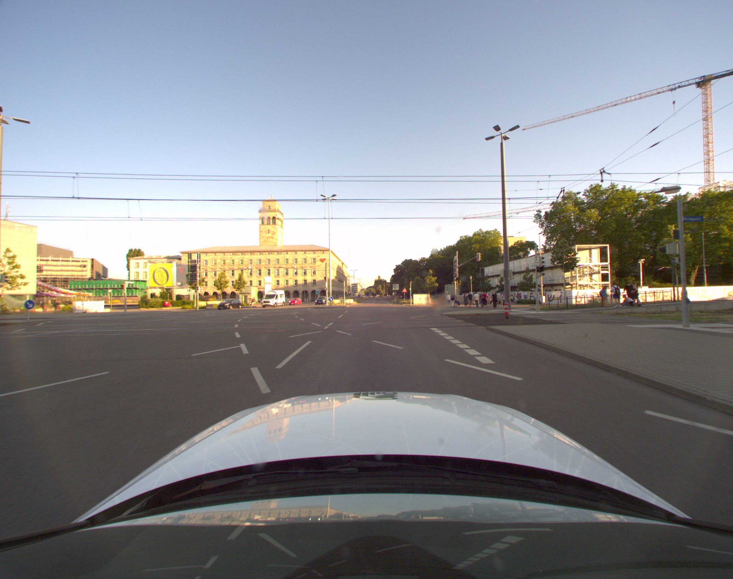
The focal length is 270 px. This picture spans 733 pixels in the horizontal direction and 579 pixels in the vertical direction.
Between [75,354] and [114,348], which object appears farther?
[114,348]

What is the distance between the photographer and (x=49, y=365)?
611cm

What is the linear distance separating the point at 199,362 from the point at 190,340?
364cm

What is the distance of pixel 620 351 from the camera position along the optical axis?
576 centimetres

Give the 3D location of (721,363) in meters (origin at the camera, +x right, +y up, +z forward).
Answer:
(6.04, -1.29, 4.74)

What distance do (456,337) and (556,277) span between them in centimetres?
4610

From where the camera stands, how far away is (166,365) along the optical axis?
5930 mm

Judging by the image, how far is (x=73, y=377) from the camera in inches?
203

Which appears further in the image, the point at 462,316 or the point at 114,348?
the point at 462,316

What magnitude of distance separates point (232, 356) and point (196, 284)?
135 feet

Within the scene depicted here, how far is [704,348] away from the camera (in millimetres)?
5779

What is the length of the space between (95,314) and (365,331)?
41204mm

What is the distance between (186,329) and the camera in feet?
40.5

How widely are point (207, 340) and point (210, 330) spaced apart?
328 centimetres

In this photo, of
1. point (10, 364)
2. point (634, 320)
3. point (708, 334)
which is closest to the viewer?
point (10, 364)

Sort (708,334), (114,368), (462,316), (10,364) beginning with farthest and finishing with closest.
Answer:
(462,316) > (708,334) > (10,364) > (114,368)

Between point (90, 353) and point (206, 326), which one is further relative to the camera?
point (206, 326)

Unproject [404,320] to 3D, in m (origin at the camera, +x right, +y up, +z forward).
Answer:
(1.80, -1.73, 14.95)

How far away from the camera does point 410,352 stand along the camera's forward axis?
21.7 ft

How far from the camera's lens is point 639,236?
46240mm

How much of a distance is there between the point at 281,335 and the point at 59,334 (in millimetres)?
9783

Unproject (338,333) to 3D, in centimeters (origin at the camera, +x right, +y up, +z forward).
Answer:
(-124, -167, 1022)

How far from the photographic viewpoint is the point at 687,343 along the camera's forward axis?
628cm
